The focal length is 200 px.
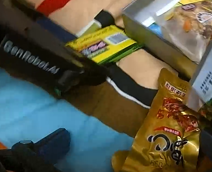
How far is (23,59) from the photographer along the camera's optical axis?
0.329ft

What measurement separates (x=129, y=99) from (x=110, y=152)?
0.05 meters

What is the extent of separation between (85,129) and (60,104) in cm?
3.0

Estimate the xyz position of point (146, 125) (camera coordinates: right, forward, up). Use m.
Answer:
(0.027, 0.136, -0.028)

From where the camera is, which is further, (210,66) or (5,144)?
(5,144)

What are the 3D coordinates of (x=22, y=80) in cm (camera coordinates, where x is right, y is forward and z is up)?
(-7.5, 17.1, 0.5)

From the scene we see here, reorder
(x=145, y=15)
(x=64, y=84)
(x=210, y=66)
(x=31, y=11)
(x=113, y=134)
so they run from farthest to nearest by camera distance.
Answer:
(x=145, y=15)
(x=31, y=11)
(x=113, y=134)
(x=64, y=84)
(x=210, y=66)

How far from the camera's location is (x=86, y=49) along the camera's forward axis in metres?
0.19

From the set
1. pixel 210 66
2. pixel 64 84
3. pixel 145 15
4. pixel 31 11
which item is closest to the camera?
pixel 210 66

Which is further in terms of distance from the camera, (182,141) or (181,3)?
(181,3)

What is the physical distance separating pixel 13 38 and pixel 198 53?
0.12 metres

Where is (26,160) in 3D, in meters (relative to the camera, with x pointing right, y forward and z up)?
(-0.033, 0.074, -0.030)

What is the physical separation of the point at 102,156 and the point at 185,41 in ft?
0.34

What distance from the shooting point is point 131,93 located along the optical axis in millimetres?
167

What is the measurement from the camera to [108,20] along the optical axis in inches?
8.71

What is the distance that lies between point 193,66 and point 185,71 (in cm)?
1.5

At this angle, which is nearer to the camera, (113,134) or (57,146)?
(57,146)

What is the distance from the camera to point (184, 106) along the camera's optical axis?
14.6 centimetres

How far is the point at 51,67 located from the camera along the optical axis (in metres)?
0.11

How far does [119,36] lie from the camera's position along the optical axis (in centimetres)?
20.4

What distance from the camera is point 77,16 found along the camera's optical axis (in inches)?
8.56

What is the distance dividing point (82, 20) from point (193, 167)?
17.9 cm

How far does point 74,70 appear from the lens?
120mm
